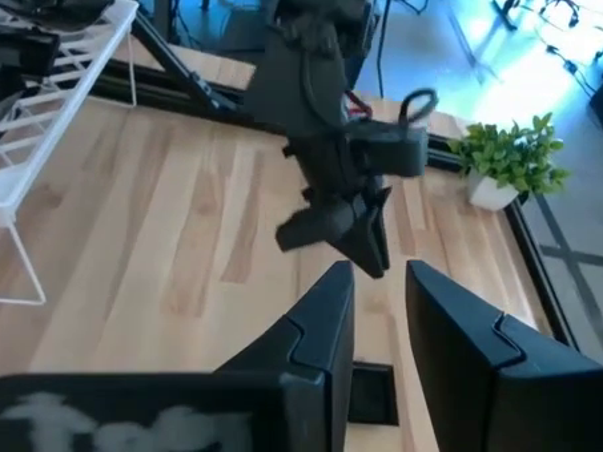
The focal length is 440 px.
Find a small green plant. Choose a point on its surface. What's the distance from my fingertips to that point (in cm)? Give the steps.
Where the fingertips would meet: pixel (390, 282), depth ≈ 10.9 cm
Small green plant: pixel (505, 153), depth ≈ 62.2 cm
Forward = object depth - fingertip depth = 62.2 - 10.9 = 51.3 cm
Right of the fingertips ≈ 21.6 cm
Down from the fingertips ≈ -9.8 cm
Distance = sqrt(forward^2 + right^2 + down^2) = sqrt(51.3^2 + 21.6^2 + (-9.8)^2) = 56.5 cm
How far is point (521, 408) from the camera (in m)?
0.052
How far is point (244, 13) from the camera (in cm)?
259.8
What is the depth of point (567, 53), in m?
4.079
